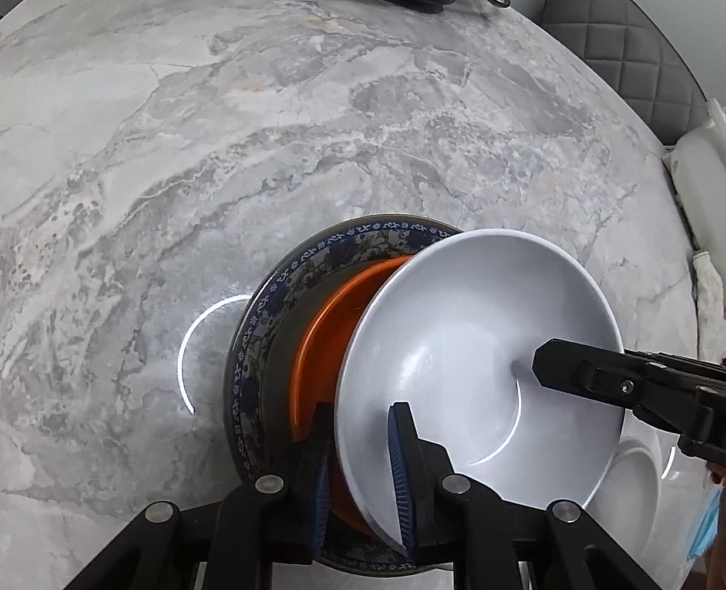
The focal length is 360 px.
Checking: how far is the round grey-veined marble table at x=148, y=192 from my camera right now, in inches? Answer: 6.5 inches.
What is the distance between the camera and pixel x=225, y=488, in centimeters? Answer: 14.6 centimeters.
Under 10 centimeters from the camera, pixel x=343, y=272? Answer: No.
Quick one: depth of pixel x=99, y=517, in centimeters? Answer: 11.9 centimeters.
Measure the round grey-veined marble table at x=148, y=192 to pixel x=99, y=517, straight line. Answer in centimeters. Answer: 17.0 centimeters.
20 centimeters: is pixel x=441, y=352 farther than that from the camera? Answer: No.
